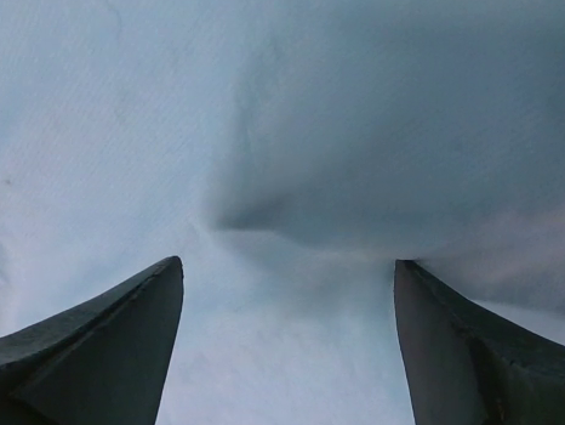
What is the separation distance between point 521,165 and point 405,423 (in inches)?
4.98

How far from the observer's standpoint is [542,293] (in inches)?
5.38

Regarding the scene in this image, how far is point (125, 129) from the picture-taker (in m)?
0.15

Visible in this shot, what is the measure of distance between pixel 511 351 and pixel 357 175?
70 millimetres

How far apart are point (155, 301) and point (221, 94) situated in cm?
5.9

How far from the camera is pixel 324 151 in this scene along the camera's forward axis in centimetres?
13.4

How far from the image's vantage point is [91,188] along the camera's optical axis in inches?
6.87

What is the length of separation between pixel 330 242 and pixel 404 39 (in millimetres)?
67

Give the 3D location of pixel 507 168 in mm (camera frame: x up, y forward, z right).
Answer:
(11, 119, 57)

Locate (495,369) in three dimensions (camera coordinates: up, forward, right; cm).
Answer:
(-2.3, 6.9, 3.1)

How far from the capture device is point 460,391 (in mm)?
83

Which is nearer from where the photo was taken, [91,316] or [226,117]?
[91,316]

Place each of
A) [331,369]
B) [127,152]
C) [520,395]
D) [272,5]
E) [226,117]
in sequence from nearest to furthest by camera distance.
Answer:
1. [520,395]
2. [272,5]
3. [226,117]
4. [127,152]
5. [331,369]

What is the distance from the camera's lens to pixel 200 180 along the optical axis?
0.15 meters

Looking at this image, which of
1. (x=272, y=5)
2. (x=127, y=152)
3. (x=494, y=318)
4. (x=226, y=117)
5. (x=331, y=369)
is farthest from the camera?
(x=331, y=369)

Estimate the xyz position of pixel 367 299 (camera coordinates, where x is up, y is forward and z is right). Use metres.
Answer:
(-0.029, 0.161, 0.029)

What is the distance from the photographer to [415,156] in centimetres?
12.5

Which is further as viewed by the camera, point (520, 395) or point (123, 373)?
point (123, 373)

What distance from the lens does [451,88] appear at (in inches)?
4.41

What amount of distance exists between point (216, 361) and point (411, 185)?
0.13 metres

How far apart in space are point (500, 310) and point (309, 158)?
0.249 ft

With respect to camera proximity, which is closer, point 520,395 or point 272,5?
point 520,395

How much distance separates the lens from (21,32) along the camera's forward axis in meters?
0.14
